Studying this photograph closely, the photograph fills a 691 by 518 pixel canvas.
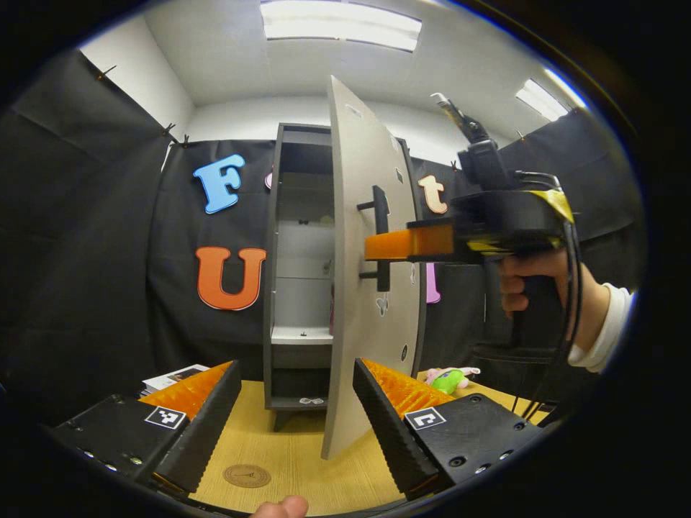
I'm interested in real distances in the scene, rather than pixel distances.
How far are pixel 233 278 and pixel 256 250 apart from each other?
0.160m

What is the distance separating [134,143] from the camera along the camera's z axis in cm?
57.6

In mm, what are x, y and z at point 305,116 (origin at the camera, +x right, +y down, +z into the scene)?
(-274, -1372, 1593)

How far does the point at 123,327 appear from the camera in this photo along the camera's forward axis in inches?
20.81

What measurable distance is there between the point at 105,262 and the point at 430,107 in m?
2.816

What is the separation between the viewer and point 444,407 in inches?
3.01

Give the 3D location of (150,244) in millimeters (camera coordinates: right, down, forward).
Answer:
(-825, -77, 728)

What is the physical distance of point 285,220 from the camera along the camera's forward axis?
2.493 feet

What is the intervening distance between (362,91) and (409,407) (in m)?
2.328

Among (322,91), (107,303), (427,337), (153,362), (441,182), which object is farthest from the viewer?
(322,91)

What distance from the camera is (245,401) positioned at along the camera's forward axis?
0.590 metres

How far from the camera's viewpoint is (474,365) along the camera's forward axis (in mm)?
1130

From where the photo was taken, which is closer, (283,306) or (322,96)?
(283,306)

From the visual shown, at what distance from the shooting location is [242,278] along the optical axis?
2.733 feet

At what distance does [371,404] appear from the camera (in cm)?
10.8

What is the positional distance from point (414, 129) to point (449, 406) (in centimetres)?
217.9

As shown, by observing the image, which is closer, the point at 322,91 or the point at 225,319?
the point at 225,319

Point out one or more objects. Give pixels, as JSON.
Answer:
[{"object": "grey cabinet", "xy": [276, 252]}, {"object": "round brown coaster", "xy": [246, 475]}, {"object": "wooden table", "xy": [292, 453]}]
